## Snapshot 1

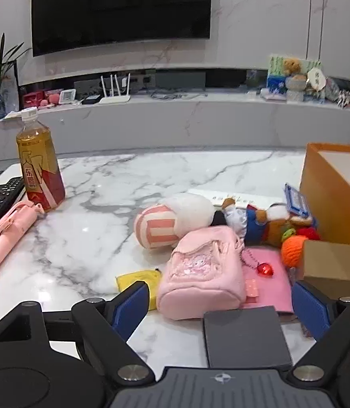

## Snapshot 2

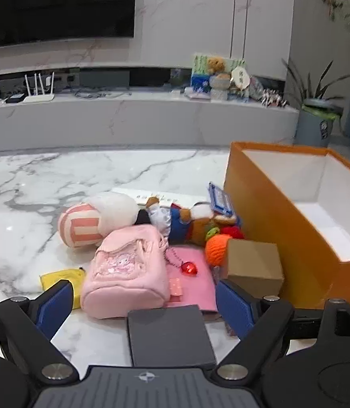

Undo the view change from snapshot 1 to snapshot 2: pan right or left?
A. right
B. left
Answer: B. left
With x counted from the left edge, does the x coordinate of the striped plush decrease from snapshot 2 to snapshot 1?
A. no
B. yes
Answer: A. no
